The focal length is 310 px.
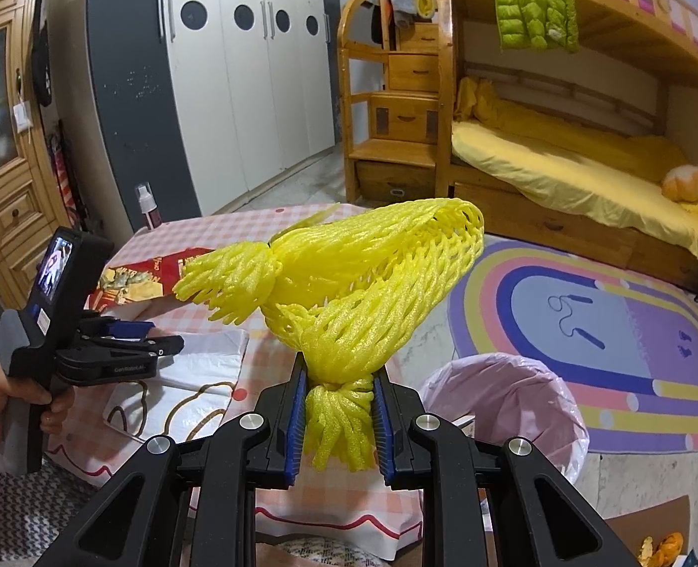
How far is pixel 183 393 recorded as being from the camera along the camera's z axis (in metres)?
0.228

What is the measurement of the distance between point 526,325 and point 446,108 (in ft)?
2.823

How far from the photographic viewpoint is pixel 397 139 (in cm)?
150.9

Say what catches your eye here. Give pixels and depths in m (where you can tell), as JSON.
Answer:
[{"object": "yellow foam fruit net", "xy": [360, 278]}, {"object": "spray bottle", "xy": [148, 208], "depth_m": 0.484}, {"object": "rainbow rug", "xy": [609, 338]}, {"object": "pink liner", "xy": [505, 408], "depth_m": 0.443}]

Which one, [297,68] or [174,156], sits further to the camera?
[297,68]

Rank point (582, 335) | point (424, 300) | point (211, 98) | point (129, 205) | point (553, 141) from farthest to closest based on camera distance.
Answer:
point (553, 141) → point (211, 98) → point (129, 205) → point (582, 335) → point (424, 300)

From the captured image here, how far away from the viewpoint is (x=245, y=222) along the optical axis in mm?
492

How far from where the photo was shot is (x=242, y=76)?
4.321 ft

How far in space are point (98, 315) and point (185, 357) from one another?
0.106m

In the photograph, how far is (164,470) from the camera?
52 millimetres

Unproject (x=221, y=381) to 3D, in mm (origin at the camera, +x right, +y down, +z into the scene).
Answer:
(-109, 84, 240)

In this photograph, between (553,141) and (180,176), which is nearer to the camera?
(180,176)

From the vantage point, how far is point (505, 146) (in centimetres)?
112.3

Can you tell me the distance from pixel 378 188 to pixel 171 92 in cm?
110.6

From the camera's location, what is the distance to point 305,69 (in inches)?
69.88

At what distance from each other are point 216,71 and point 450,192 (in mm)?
1276

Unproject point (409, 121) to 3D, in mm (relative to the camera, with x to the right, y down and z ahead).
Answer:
(322, -847, 1429)

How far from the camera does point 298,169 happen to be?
2.070 meters
